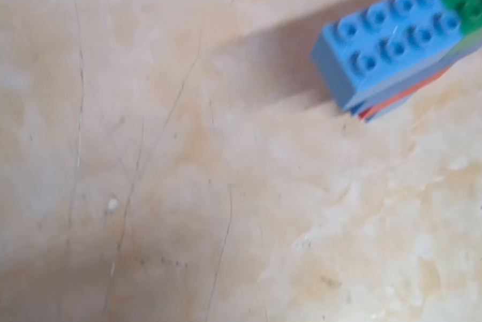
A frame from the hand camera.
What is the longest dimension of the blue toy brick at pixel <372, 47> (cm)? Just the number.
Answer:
6.5
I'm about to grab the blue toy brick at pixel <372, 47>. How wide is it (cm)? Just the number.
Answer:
3.3
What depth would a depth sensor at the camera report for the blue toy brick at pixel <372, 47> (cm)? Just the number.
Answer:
16.0
